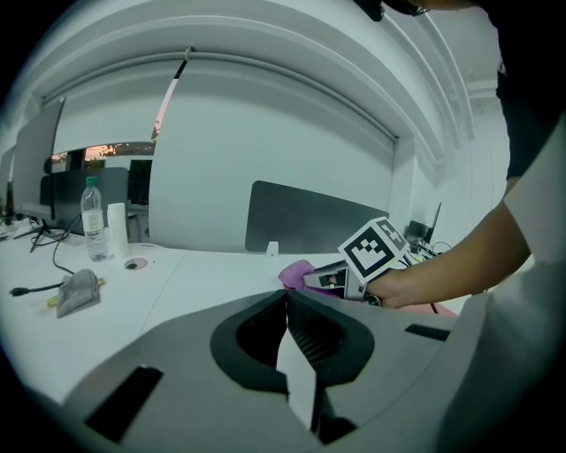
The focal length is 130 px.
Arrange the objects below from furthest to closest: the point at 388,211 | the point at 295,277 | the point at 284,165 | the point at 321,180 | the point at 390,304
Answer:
1. the point at 388,211
2. the point at 321,180
3. the point at 284,165
4. the point at 295,277
5. the point at 390,304

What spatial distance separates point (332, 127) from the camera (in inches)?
28.33

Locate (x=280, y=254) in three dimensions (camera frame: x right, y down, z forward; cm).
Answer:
(-1.3, 11.0, 49.3)

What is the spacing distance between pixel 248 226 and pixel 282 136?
0.54 m

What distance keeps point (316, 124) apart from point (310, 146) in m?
0.16

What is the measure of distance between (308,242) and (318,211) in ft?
0.42

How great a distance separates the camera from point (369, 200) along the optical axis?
971mm

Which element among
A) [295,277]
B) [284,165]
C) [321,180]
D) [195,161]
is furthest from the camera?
[321,180]

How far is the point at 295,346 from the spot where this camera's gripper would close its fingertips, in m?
0.14

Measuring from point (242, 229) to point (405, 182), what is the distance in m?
1.37

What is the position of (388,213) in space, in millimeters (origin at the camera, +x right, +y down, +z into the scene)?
(635, -70, 690)

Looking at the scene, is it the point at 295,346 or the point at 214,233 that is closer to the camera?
the point at 295,346

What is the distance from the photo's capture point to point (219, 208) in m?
0.61

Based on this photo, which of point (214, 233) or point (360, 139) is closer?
point (214, 233)

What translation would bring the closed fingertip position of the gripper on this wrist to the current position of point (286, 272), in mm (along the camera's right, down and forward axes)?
(-4, 54, 186)

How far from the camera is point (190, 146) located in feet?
1.63

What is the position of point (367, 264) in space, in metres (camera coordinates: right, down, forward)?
(0.109, 0.052, 0.155)

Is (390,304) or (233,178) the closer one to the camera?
(390,304)

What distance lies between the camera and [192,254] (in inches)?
14.58

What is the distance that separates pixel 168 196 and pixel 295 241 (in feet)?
2.05

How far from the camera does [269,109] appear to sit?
575mm

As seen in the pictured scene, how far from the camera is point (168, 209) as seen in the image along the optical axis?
20.59 inches

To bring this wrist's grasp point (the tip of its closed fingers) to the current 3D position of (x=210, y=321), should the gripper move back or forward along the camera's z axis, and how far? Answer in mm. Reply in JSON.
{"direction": "back", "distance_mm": 52}

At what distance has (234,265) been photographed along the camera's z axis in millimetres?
364

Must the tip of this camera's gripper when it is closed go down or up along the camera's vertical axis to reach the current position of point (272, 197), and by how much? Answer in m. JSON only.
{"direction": "up", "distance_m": 0.140}

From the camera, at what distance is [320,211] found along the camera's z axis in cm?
49.4

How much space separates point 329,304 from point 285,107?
0.88 metres
